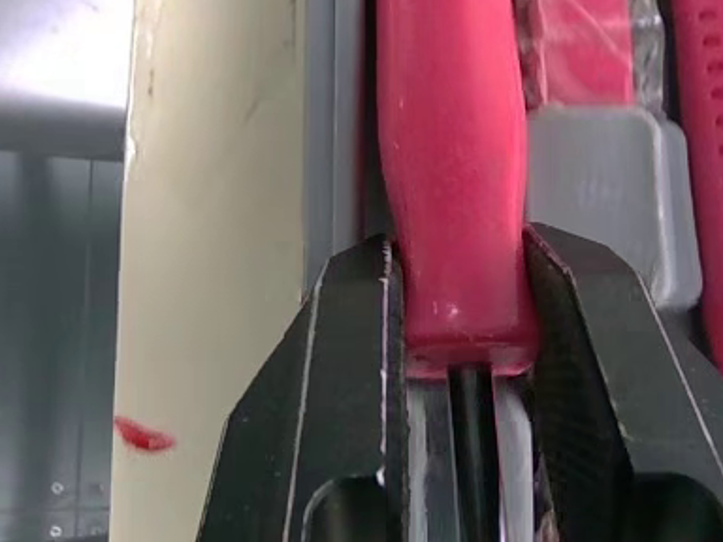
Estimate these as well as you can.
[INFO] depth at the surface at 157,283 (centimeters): 12.6
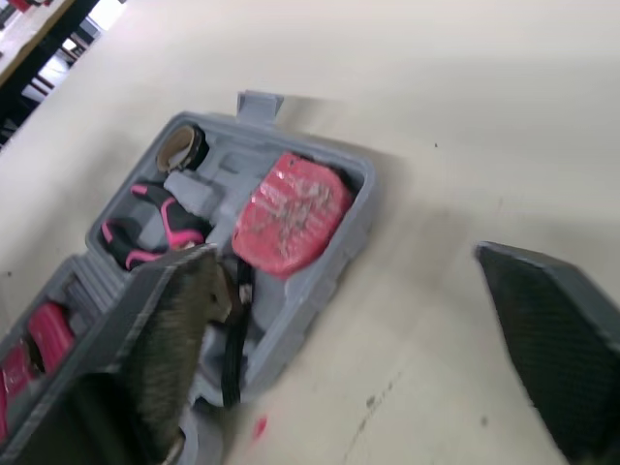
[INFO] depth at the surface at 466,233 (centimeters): 14.0
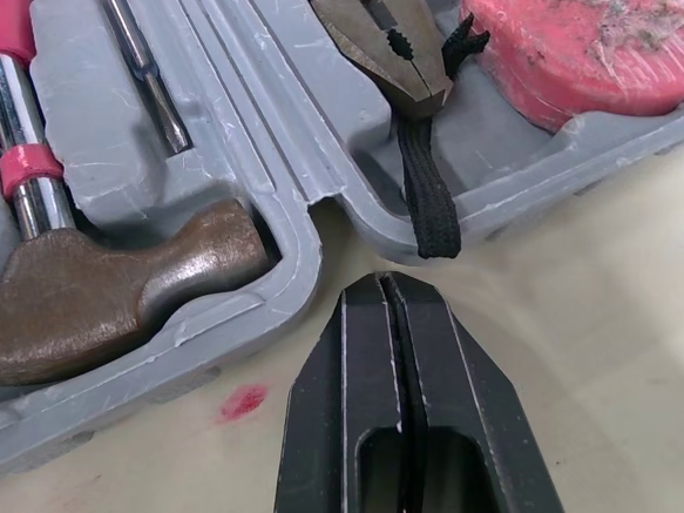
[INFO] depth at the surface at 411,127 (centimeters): 10.5
